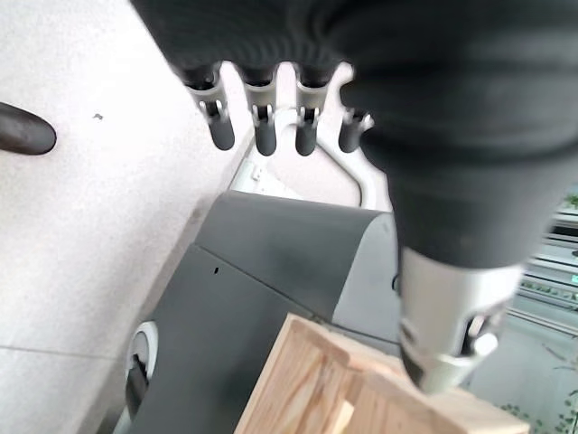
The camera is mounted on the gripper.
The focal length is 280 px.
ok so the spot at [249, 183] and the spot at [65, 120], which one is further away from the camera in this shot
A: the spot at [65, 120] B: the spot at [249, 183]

B

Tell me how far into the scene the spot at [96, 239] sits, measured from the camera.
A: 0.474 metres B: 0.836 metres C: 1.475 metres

A

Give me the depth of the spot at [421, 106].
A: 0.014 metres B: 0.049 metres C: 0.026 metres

B

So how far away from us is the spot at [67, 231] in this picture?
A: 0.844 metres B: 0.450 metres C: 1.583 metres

B

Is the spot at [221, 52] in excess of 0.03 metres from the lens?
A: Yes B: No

A

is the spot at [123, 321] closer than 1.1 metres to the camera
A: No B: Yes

B

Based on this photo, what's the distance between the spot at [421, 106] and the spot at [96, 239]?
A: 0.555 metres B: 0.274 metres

A

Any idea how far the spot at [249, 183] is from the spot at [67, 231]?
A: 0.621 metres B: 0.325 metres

B

